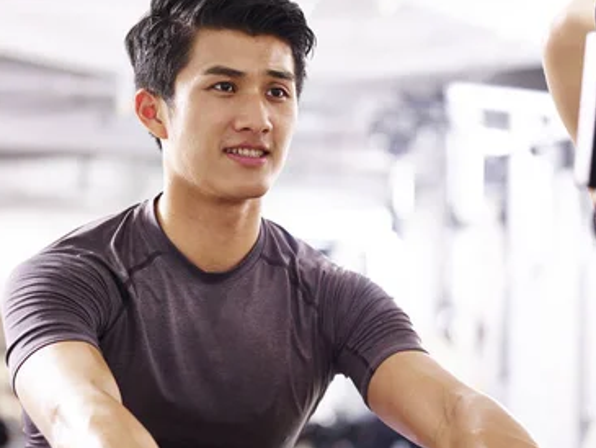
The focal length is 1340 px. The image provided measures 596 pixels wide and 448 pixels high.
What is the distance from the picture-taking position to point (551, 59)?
1.72 meters

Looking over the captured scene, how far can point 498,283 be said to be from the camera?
7.41m

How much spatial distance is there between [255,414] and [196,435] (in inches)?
3.4

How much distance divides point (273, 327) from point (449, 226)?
5.58m

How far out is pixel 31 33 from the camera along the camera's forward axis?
7.51 metres

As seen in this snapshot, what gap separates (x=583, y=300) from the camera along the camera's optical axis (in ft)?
21.7

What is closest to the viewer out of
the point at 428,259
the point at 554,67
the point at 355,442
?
the point at 554,67

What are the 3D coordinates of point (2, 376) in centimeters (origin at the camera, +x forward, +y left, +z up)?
(1228, 268, -138)

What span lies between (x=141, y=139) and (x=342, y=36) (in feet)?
8.17

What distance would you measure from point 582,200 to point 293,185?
512 centimetres

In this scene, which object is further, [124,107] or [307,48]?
[124,107]

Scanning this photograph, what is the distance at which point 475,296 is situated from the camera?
7.91m

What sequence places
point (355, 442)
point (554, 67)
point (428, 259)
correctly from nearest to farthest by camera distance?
point (554, 67)
point (355, 442)
point (428, 259)

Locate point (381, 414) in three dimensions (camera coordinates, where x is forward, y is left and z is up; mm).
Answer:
(1849, -115, -263)

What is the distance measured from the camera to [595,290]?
6540 mm

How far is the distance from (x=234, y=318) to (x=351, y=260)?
8023 mm

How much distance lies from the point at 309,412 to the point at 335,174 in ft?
29.7

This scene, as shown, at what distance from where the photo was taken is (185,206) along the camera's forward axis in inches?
75.2

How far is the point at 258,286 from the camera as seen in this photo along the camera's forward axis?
1.91 m

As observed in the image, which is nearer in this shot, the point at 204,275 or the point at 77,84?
the point at 204,275

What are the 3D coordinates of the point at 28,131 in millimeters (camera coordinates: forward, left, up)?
(9465, 1881, 645)

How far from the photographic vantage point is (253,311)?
6.16 ft

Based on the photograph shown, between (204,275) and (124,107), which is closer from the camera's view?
(204,275)
